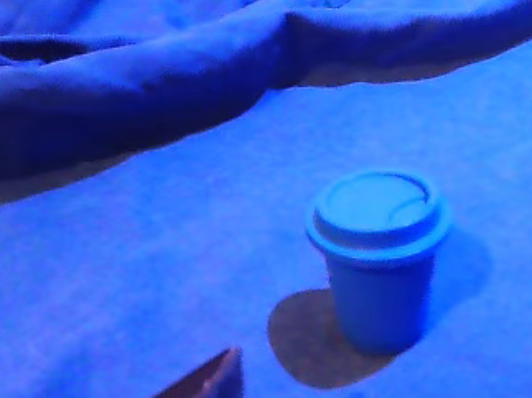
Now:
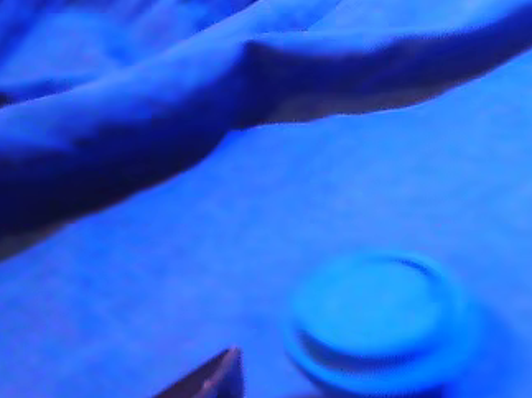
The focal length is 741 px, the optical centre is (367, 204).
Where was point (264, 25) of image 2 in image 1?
[302, 2]
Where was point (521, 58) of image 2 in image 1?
[527, 44]
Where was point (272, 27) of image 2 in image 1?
[309, 4]
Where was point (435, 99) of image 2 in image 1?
[447, 74]
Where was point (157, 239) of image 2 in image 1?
[204, 171]
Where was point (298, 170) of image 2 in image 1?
[324, 124]
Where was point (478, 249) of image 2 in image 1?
[471, 192]
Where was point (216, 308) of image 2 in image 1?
[251, 224]
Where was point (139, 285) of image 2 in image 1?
[188, 204]
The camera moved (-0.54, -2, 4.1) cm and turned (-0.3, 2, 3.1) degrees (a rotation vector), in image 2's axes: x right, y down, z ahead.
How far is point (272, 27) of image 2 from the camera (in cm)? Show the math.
Match in image 1: (309, 4)
Lens distortion: small
Corrected for the turn = (309, 4) rotated by (0.3, -2, -3.1) degrees = (272, 3)
Parallax in y = 3 − 27 = -24 px
Pixels from centre = 3 − 204 = -201 px
Depth = (focal length × move down − pixels from centre × move ahead) / parallax = (741 × (-2) − (-201) × 4.1) / (-24) = (-1482 − (-824.1)) / (-24) = -657.9 / (-24) = 27.4 cm
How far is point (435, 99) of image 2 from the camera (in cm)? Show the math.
Match in image 1: (447, 74)
Lens distortion: small
Corrected for the turn = (447, 74) rotated by (0.3, -2, -3.1) degrees = (414, 67)
Parallax in y = 67 − 99 = -32 px
Pixels from centre = 67 − 204 = -137 px
Depth = (focal length × move down − pixels from centre × move ahead) / parallax = (741 × (-2) − (-137) × 4.1) / (-32) = (-1482 − (-561.7)) / (-32) = -920.3 / (-32) = 28.8 cm
